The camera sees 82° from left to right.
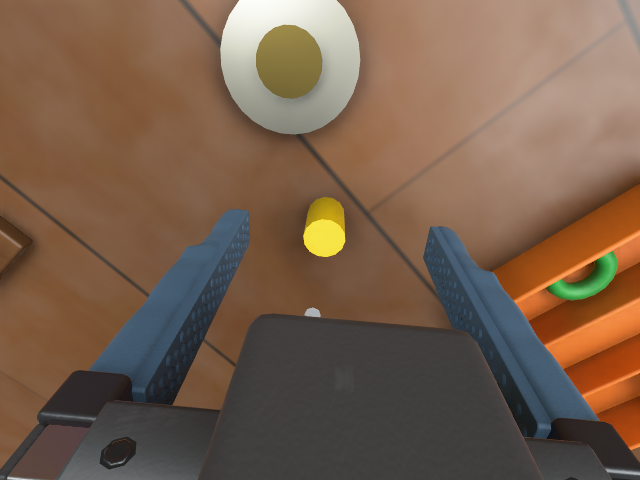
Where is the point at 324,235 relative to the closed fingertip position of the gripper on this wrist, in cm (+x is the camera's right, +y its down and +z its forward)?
(-0.6, 0.0, 0.5)

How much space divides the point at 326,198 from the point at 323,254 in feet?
0.111

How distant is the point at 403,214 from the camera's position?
7.83 inches

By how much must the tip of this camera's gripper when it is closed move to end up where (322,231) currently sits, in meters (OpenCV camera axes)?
(-0.007, -0.001, 0.004)

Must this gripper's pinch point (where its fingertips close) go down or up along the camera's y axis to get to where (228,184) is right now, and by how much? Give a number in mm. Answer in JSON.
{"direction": "up", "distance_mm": 27}

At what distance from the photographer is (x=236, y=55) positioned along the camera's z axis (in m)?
0.157

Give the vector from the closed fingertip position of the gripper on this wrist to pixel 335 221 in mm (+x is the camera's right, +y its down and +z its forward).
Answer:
(-1, -6, 3)

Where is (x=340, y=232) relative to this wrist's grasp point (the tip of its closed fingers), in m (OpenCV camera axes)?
(0.001, -0.001, 0.004)

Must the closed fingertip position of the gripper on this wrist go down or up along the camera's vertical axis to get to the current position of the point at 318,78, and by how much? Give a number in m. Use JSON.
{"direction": "up", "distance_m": 0.066}

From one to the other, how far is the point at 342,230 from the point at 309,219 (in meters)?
0.018

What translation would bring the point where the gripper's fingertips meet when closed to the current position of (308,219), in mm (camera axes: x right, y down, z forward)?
(-14, -8, 12)

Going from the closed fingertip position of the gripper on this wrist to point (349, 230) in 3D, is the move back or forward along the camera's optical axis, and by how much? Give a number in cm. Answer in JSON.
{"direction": "forward", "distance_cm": 3.6}

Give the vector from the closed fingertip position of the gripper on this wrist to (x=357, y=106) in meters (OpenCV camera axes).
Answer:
(0.010, -0.061, 0.007)

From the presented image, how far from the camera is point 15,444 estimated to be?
0.307 m

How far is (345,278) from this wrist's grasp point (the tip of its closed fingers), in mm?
57

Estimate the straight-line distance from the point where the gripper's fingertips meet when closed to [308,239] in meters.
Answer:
0.015

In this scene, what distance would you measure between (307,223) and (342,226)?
0.66 inches

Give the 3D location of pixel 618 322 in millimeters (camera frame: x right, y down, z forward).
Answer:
(180, 50, 221)

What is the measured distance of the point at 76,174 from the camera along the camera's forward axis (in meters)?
0.197

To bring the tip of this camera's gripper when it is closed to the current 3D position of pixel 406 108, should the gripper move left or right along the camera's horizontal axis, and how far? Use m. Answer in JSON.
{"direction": "right", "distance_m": 0.033}
